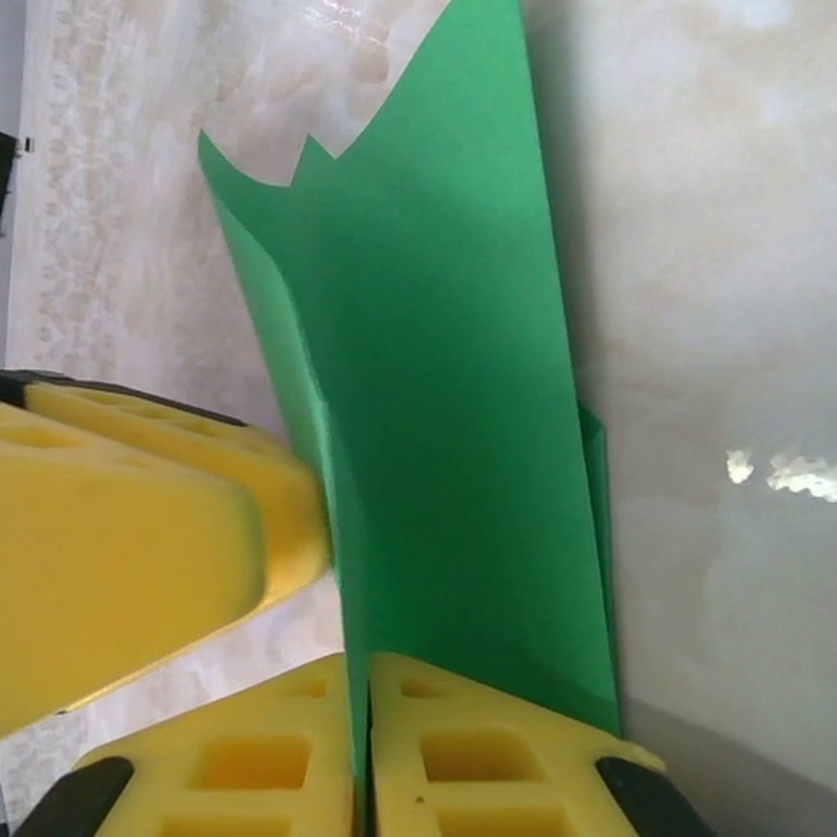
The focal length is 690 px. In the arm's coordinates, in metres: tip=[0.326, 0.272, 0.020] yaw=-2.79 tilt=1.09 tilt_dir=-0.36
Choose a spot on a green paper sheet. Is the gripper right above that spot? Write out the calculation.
Green paper sheet: pixel (396, 271)
Going straight down, the gripper lands at: (369, 685)
Offset right in the image ≈ -0.002 m
Offset up in the image ≈ 0.061 m
Image right, in the arm's axes = (cos(yaw), sin(yaw)) = (cos(-2.79), sin(-2.79)) = (-0.939, -0.344)
Image up, in the arm's axes = (-sin(yaw), cos(yaw)) = (0.344, -0.939)
Move = offset right × image right + offset up × image up = -0.002 × (-0.939, -0.344) + 0.061 × (0.344, -0.939) = (0.023, -0.057) m
New position = tip + move = (0.326, 0.272) + (0.023, -0.057) = (0.349, 0.215) m
Length of the move = √(0.023² + (-0.057)²) = 0.061 m
Lined up (within 0.02 m)? 0.061 ≥ 0.02, so no
